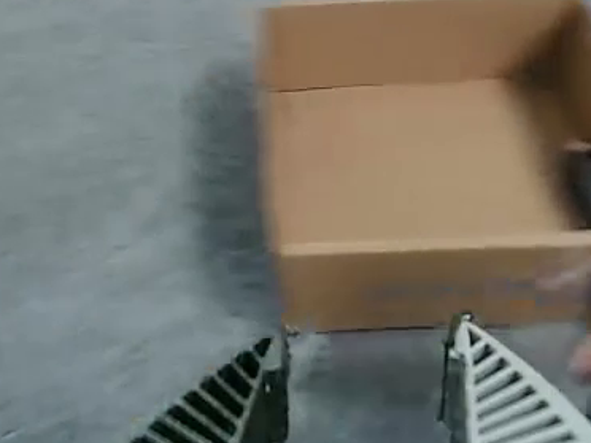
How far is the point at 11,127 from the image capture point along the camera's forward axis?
0.374m

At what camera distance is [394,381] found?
0.874ft

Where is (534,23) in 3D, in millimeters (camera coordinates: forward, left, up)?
(347, -117, 97)

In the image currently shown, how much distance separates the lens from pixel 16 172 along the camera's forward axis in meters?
0.353

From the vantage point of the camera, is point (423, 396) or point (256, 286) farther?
point (256, 286)

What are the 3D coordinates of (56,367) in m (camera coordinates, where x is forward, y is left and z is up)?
(0.281, 0.092, -0.056)

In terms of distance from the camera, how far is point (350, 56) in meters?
0.359

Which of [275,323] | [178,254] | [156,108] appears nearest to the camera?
[275,323]

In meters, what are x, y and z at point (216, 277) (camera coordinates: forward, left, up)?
(0.304, 0.033, -0.024)

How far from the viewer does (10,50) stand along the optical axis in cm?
41.8

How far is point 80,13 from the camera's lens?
438mm

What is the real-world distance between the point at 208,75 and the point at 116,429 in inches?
8.01

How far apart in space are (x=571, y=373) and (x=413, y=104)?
159mm

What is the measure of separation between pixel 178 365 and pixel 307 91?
0.536ft

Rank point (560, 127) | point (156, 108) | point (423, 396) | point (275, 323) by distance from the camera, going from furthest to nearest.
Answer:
point (156, 108) > point (560, 127) > point (275, 323) > point (423, 396)

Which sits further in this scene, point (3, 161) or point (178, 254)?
point (3, 161)

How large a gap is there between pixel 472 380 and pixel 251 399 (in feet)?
0.112

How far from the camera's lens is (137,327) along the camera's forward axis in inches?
11.42

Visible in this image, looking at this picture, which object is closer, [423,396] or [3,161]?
[423,396]

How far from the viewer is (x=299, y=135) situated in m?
0.351

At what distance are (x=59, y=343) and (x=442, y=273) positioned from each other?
0.153m

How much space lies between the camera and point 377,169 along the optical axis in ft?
1.094

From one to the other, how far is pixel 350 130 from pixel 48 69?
0.175m
